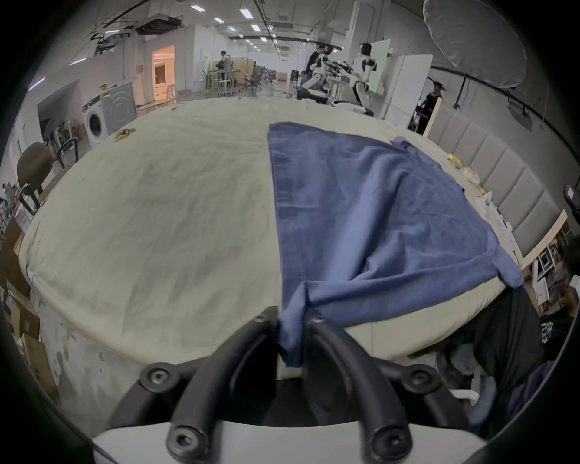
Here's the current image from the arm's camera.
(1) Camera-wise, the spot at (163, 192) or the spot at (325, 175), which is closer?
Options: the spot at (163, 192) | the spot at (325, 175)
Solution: the spot at (163, 192)
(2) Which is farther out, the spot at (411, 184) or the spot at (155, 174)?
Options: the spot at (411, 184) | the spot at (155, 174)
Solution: the spot at (411, 184)
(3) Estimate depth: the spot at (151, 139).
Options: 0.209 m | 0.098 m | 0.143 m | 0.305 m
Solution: 0.305 m
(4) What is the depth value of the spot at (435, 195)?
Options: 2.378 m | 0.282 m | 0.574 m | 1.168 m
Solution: 0.282 m
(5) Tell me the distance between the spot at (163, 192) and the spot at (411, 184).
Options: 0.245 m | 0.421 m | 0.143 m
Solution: 0.421 m
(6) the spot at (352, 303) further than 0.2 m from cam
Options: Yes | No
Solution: No
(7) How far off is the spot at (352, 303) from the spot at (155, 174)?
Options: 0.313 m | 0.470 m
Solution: 0.313 m
